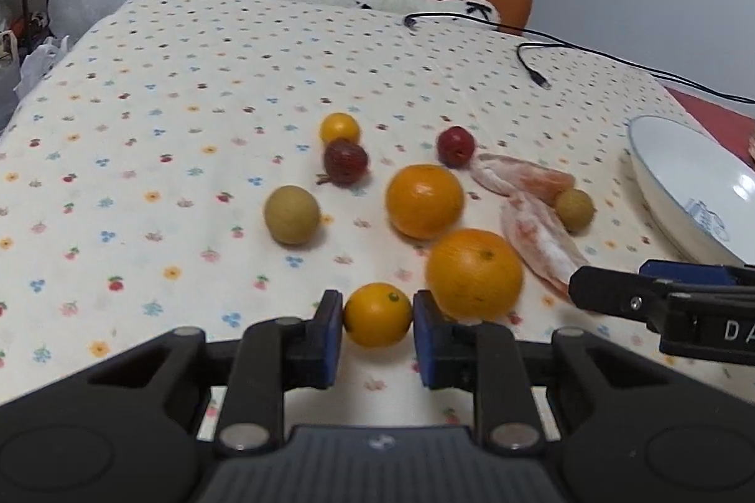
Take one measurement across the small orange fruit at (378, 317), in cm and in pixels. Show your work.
Physical size ≈ 2.1 cm
Opposite edges: (378, 283), (378, 347)
Size in pixels = 347 − 283 = 64 px
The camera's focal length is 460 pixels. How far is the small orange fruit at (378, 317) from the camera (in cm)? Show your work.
Depth = focal length × physical size / size in pixels = 460 × 2.1 / 64 = 15.1 cm
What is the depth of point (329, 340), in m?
0.110
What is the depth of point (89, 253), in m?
0.175
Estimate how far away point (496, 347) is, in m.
0.092
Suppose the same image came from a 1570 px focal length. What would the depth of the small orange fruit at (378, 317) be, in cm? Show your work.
Depth = focal length × physical size / size in pixels = 1570 × 2.1 / 64 = 51.5 cm
